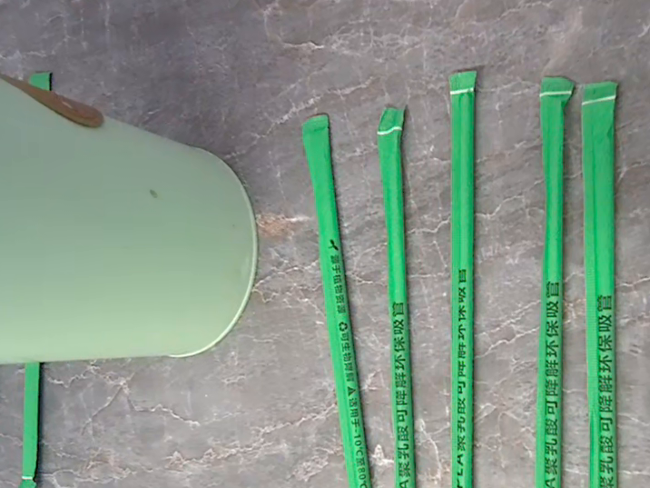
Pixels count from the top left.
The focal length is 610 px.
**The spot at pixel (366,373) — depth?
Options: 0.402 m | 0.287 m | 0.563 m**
0.287 m

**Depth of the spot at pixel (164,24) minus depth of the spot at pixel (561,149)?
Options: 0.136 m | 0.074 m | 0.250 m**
0.136 m

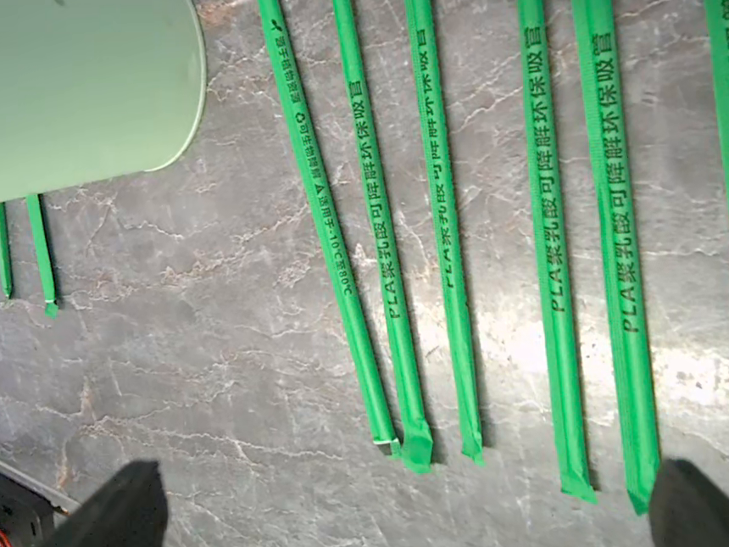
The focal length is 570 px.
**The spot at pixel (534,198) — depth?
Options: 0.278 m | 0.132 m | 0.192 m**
0.192 m

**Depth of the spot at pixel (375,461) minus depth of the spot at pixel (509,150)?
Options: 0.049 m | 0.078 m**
0.078 m

